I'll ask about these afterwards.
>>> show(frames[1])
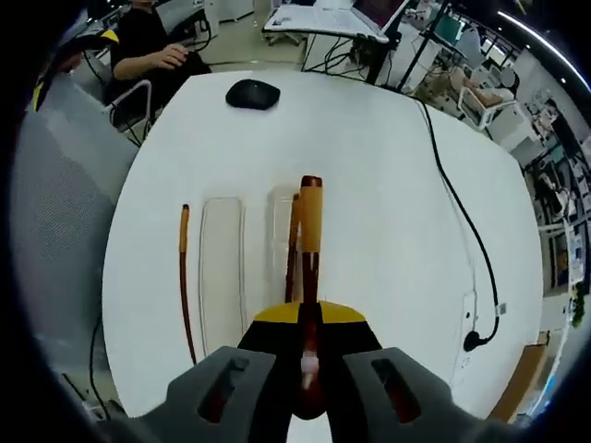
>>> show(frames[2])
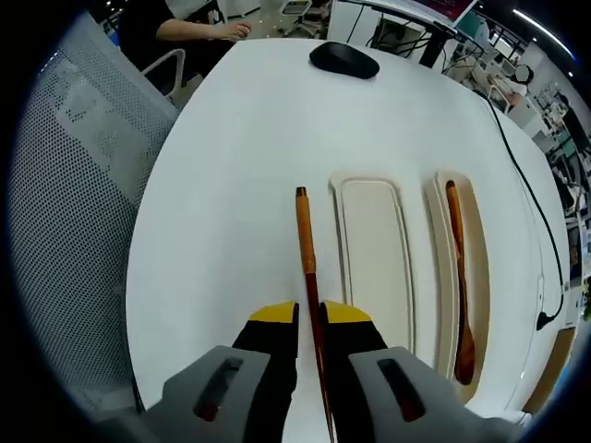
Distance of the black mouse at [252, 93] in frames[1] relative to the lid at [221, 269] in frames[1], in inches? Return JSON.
{"answer_in": 11}
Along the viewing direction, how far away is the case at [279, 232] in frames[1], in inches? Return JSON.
{"answer_in": 9}
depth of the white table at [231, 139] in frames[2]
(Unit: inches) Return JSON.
{"answer_in": 6}
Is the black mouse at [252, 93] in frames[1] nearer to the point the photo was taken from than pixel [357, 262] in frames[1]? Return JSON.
{"answer": false}
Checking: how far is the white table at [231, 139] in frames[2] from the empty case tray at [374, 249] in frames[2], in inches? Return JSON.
{"answer_in": 6}
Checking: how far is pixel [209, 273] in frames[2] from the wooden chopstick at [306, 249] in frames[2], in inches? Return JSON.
{"answer_in": 3}
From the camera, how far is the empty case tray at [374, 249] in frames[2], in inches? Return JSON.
{"answer_in": 5}
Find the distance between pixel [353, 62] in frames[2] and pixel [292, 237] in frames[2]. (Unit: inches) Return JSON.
{"answer_in": 10}
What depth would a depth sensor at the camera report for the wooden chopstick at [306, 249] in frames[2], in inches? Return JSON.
{"answer_in": 5}
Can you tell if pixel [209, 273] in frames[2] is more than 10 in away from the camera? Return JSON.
{"answer": false}
